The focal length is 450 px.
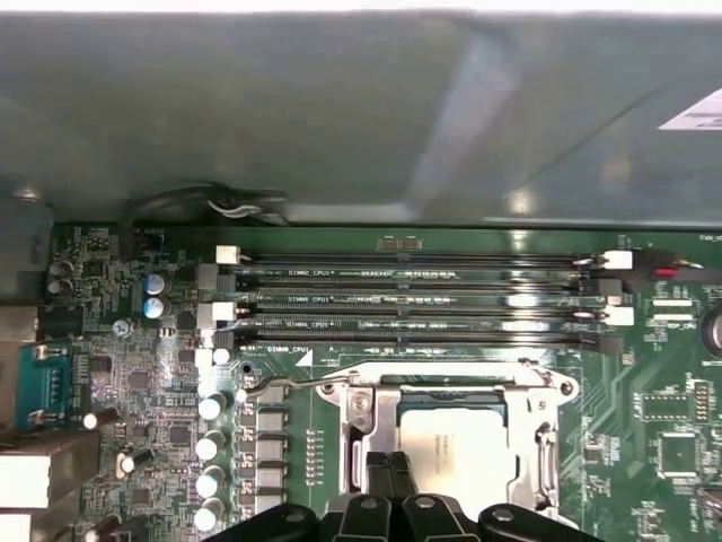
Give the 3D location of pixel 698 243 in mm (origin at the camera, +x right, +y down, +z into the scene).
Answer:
(137, -13, 179)

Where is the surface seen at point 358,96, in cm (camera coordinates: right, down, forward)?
(-0.1, -3.1, 7.8)

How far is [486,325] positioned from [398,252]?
45 mm

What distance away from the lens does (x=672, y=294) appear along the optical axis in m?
0.18

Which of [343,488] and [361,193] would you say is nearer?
[361,193]

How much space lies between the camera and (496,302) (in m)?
0.17

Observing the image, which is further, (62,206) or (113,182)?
(62,206)

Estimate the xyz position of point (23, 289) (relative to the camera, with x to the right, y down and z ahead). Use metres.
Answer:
(-0.122, 0.005, 0.159)

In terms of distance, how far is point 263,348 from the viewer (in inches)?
6.89

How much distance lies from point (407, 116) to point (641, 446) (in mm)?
167

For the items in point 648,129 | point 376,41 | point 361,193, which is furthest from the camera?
point 361,193

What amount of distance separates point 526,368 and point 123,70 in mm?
160

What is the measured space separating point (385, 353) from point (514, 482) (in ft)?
0.22

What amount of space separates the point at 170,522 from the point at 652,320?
8.13 inches

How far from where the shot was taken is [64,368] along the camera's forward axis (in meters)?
0.17

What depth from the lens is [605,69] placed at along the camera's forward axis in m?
0.06

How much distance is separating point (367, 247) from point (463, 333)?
5.1cm

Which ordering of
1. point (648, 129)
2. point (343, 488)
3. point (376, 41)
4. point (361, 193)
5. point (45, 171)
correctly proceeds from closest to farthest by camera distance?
point (376, 41) → point (648, 129) → point (45, 171) → point (361, 193) → point (343, 488)

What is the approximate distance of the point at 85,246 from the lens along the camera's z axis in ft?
0.58

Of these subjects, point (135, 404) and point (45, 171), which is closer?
point (45, 171)

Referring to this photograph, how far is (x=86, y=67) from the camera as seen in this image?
0.07 m

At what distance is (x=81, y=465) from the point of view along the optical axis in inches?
6.40

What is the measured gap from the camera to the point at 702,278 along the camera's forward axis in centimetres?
14.9
